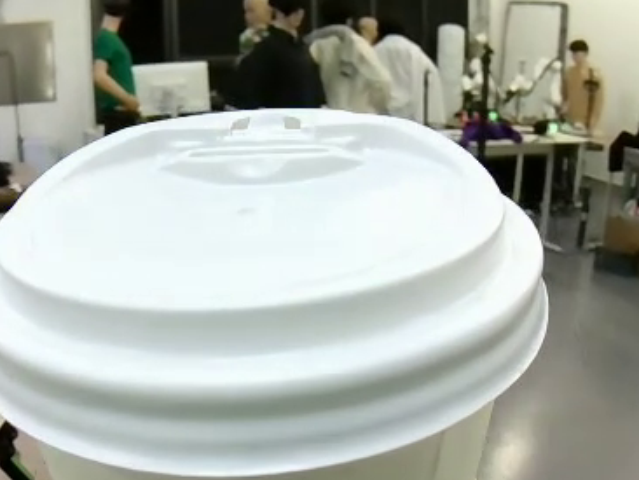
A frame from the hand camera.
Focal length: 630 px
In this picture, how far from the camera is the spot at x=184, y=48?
674.9 centimeters.

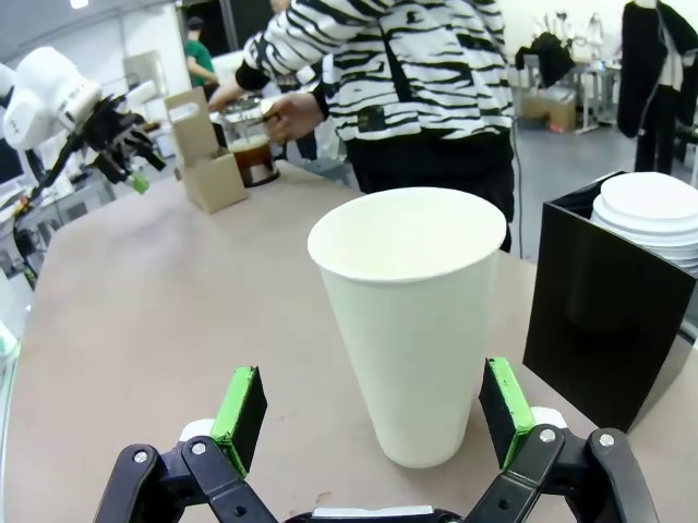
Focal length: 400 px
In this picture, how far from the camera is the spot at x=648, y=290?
16.6 centimeters.

